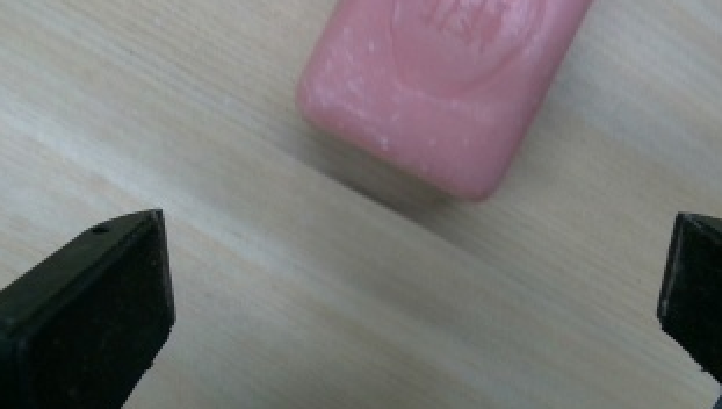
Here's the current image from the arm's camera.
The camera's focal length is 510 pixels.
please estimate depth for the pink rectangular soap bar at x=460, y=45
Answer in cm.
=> That's 11.1cm.
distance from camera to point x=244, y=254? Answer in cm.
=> About 14.6cm from the camera.
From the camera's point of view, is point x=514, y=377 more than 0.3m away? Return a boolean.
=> false
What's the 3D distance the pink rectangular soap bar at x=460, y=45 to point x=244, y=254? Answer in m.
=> About 0.082m, straight-line.
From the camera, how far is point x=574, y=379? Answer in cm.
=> Estimated at 14.9cm.
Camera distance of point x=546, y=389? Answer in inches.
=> Somewhere near 5.9in.
